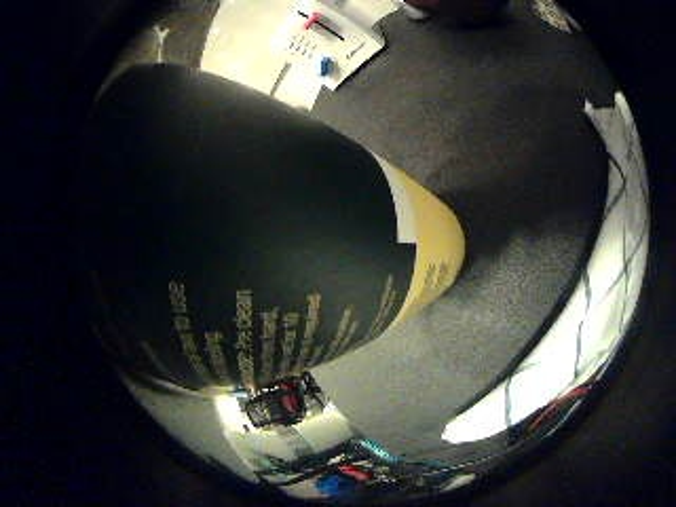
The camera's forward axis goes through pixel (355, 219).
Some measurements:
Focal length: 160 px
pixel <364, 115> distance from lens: 216 millimetres.
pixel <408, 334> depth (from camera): 112 millimetres.
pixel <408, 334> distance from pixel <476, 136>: 175 millimetres.
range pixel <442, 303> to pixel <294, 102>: 1337 millimetres.
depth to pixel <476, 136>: 100 millimetres.
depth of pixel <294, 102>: 942 millimetres.
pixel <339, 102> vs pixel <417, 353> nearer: Pixel <417, 353>.
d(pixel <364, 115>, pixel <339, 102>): 130 millimetres.
